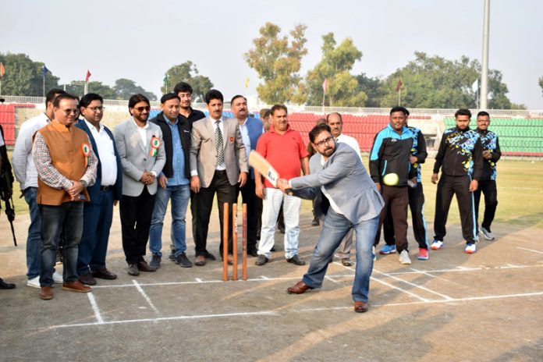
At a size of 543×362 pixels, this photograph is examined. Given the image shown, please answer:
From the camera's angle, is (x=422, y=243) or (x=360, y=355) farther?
(x=422, y=243)

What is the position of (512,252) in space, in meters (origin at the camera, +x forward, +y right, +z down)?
(9.62, 3.88, 1.15)

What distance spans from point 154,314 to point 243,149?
11.1 ft

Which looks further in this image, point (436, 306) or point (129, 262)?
point (129, 262)

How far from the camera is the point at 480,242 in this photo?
10578 mm

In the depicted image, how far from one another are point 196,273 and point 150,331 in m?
2.42

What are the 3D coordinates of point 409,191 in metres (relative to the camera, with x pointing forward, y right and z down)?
(9.11, 2.11, 0.16)

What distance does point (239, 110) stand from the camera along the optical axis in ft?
29.2

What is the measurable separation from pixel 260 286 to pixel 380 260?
8.12ft

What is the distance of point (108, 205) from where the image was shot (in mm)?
7219

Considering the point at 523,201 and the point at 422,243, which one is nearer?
the point at 422,243

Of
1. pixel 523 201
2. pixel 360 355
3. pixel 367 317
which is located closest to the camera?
pixel 360 355

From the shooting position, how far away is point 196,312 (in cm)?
588

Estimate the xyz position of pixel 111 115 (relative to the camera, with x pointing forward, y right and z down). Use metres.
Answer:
(48.59, -12.96, -5.29)

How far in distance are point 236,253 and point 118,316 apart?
188cm

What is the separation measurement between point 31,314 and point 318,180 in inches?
123

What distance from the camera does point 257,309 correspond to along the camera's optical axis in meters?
6.05

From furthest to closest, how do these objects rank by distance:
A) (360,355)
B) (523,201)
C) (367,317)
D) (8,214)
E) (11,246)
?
1. (523,201)
2. (11,246)
3. (8,214)
4. (367,317)
5. (360,355)

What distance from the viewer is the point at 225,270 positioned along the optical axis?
725 cm

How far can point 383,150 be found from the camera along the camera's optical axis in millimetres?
8789

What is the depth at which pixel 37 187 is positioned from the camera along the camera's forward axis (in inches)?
261

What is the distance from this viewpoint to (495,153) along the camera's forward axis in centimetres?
1065

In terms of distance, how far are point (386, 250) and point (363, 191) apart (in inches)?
127
